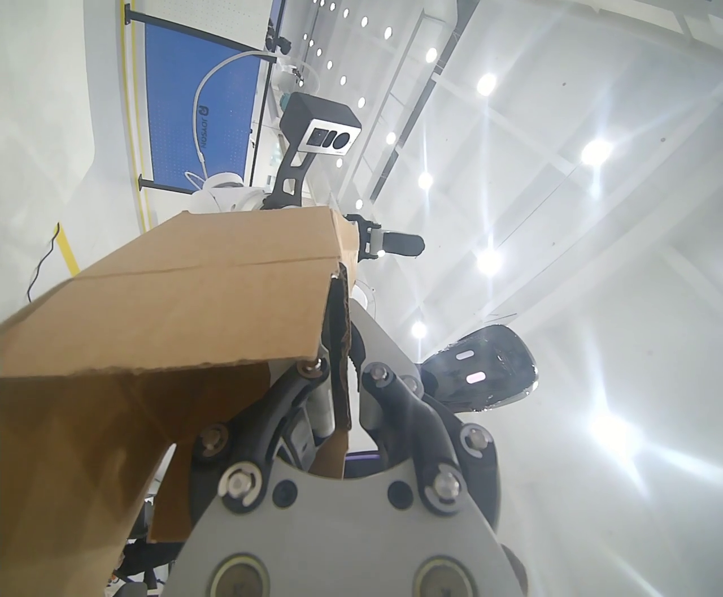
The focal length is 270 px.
Q: Depth to pixel column 363, row 337, please.
A: I'd estimate 4.2 inches.
Q: Looking at this photo, what's the depth of pixel column 355, row 200?
A: About 258.2 inches from the camera.
Q: Checking: how far is pixel column 144, row 272 from my camera right now?
A: Maybe 3.4 inches.
Q: Can you tell how much farther the camera is from pixel column 162, row 108 than from pixel column 377, row 584?
A: Looks like 91.8 inches.
Q: What distance is pixel column 335, row 331 from the camera at?
A: 4.4 inches from the camera.
Q: Estimate how far from the lens pixel column 566, row 164 is.
A: Somewhere near 138.2 inches.
